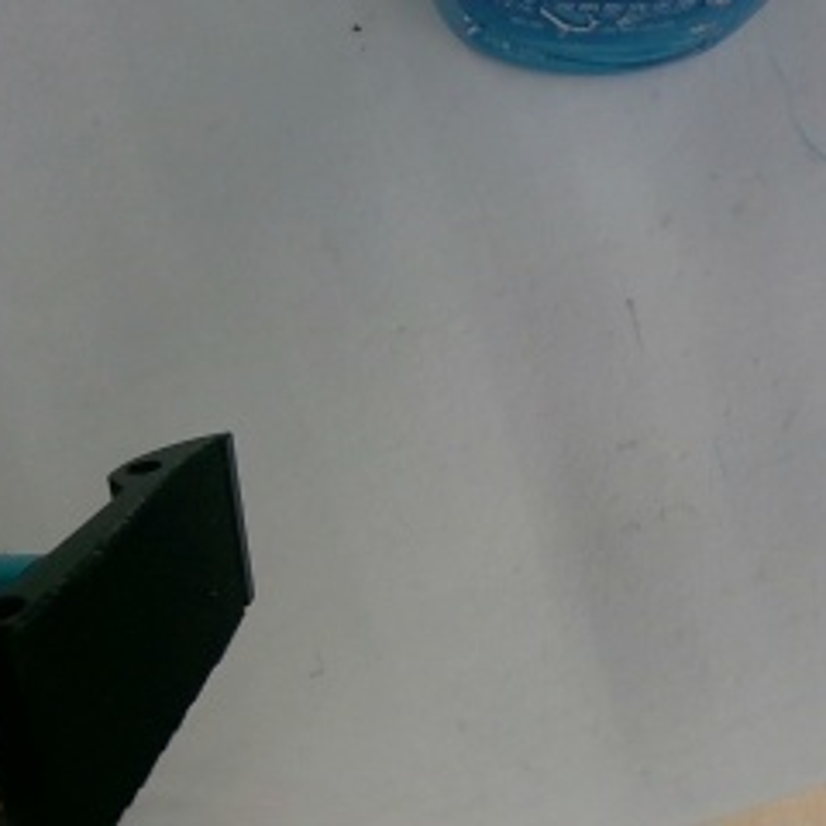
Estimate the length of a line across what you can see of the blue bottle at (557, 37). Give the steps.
Actual size ≈ 7.6 cm
Endpoints: (462, 37), (724, 37)
Apparent size = 724 − 462 = 262 px
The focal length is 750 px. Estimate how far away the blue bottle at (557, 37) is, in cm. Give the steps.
Distance = focal length × actual size ÷ apparent size = 750 × 7.6 ÷ 262 = 21.8 cm
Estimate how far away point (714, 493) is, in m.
0.243
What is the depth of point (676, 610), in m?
0.250
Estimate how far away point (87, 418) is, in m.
0.236
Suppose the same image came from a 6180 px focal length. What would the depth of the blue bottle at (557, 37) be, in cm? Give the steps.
Distance = focal length × actual size ÷ apparent size = 6180 × 7.6 ÷ 262 = 179.3 cm
